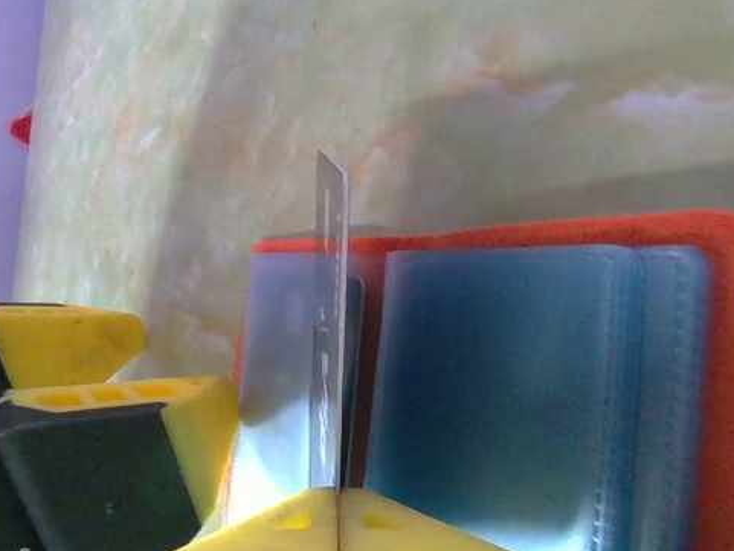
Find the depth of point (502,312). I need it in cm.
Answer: 10.4 centimeters
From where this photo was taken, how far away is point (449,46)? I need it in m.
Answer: 0.136 meters
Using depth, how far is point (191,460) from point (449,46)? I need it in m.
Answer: 0.117 meters
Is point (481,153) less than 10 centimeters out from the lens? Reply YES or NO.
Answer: NO
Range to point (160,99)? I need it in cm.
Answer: 26.9 centimeters
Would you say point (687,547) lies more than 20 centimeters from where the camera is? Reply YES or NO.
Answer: NO
